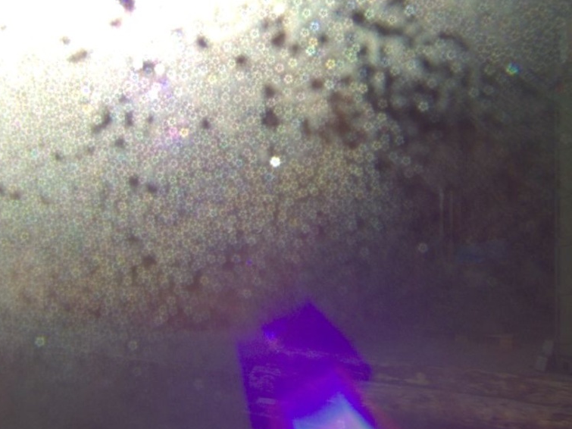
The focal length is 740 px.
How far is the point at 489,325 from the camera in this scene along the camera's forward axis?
29.2 ft

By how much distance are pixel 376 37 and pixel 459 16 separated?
180cm

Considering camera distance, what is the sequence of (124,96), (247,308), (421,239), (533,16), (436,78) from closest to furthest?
(421,239) → (247,308) → (533,16) → (436,78) → (124,96)

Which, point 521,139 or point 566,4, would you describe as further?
point 521,139

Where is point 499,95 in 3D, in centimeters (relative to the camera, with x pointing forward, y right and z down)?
(1799, 497, -271)

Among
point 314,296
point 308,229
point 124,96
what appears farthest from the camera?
point 124,96

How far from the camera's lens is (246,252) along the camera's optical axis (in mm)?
8923

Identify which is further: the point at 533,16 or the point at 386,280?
the point at 533,16

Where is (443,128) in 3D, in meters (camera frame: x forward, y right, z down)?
(20.88, 4.27, -2.28)

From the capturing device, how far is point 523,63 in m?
15.6

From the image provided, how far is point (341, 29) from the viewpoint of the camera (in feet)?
45.0

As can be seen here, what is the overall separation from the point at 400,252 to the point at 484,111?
1032 cm

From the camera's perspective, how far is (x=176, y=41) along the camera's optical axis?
14742 mm

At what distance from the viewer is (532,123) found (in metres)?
19.8

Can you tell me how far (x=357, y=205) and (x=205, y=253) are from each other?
8.53ft

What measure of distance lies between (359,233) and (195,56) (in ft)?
26.9

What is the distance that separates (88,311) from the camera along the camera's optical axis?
10.1 metres

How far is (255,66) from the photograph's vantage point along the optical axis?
54.3ft

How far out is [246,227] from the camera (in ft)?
29.8

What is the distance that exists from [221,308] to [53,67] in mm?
9965

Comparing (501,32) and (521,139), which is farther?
(521,139)

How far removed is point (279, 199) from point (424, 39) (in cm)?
663

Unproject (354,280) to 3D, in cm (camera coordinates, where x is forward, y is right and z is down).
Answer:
(916, 81, 76)
